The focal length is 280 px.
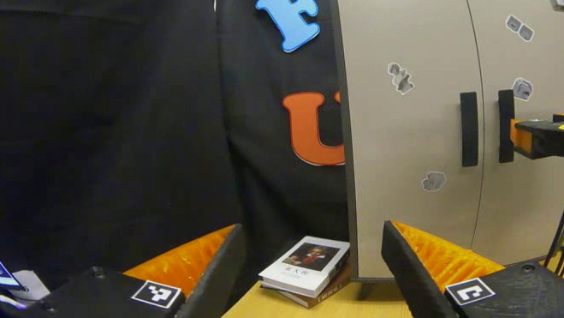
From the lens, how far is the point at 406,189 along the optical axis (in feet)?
1.570

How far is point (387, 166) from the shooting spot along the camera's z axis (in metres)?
0.480

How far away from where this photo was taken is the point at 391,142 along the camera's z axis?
18.27 inches

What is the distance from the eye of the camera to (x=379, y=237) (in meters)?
0.530

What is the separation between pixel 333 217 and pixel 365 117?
0.655 m

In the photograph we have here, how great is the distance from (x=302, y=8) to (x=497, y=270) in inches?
41.94

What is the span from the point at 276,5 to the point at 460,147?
0.895m

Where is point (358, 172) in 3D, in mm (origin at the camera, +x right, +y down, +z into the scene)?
(143, 32, 506)

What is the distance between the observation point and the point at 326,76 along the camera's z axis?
3.005 feet

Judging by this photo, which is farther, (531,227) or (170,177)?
(170,177)

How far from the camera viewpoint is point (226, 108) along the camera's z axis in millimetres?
1038

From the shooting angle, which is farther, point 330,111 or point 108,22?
point 330,111

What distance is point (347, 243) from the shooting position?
814mm

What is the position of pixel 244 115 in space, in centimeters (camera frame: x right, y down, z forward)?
(-14.6, -18.5, 102.6)

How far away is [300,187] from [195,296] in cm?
95.2

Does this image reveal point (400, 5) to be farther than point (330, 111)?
No

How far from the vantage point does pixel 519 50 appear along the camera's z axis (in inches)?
12.43

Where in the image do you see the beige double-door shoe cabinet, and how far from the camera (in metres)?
(424, 200), 0.470 metres
